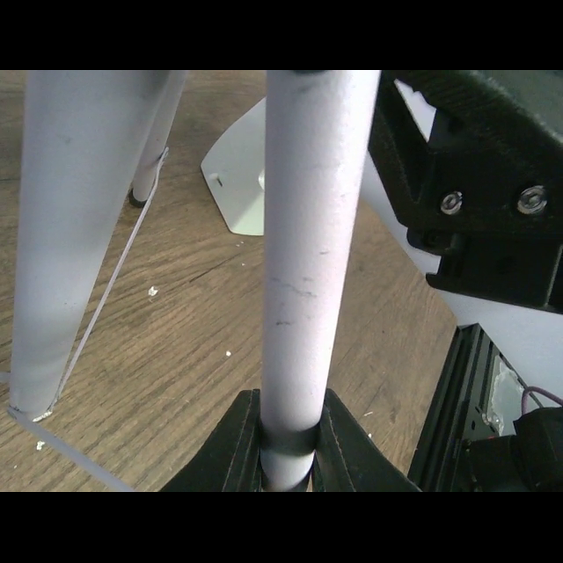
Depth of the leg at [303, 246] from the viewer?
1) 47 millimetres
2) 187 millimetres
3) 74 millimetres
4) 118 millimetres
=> 1
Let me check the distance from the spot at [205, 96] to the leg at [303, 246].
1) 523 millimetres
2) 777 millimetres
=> 1
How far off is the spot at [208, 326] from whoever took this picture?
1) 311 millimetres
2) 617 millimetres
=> 1
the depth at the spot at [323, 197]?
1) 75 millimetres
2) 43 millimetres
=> 2
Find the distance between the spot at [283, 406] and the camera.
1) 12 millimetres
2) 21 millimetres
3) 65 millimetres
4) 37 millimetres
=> 3
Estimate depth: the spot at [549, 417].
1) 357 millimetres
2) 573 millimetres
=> 1
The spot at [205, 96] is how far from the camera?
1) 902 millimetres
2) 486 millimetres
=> 2
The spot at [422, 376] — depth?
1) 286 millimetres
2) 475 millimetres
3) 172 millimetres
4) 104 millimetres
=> 2
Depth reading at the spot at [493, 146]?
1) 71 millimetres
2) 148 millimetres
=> 1
